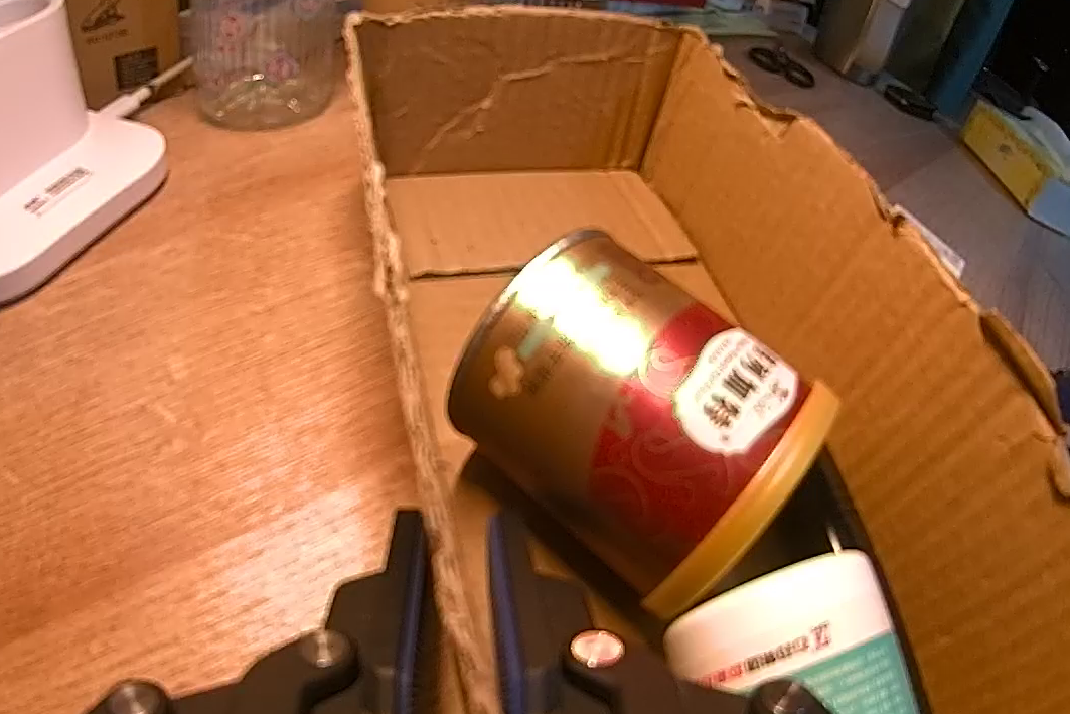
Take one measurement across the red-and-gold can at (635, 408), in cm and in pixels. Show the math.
True span ~ 4.8 cm
Edges: (554, 514), (711, 309)
Apparent span = sqrt((711 - 554)**2 + (514 - 309)**2) = 258 px
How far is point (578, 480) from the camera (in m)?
0.107
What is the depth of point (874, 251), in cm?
13.0
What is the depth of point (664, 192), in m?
0.219
